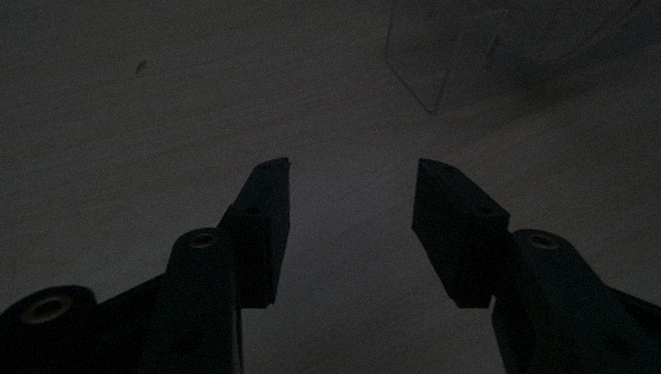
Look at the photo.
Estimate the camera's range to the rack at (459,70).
198mm from the camera.
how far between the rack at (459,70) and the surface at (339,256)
That's roughly 128mm.
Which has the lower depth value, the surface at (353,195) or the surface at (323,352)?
The surface at (323,352) sits closer.
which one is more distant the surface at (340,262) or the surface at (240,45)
The surface at (240,45), by depth.
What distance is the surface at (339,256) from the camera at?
169mm from the camera.
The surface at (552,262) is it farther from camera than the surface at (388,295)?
no
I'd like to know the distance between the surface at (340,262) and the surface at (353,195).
Estimated: 40mm.
